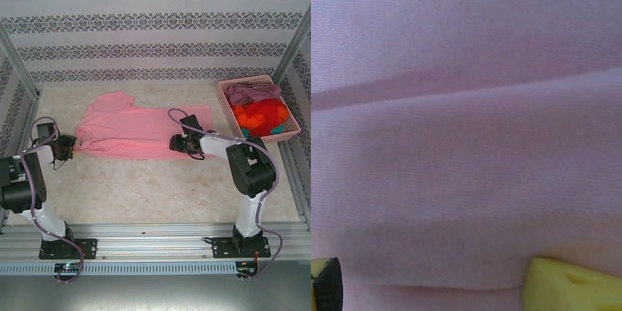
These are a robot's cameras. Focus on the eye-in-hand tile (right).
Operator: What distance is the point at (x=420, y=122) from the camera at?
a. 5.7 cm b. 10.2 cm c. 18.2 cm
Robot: b
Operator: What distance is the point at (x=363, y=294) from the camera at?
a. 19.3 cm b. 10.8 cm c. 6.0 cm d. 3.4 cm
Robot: b
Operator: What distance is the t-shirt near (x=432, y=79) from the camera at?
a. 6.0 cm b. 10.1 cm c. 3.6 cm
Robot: b
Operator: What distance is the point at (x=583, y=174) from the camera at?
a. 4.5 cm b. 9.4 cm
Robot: b
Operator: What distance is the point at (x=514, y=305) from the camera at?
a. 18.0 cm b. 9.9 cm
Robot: b
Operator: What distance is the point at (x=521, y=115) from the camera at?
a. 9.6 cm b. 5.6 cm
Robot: a
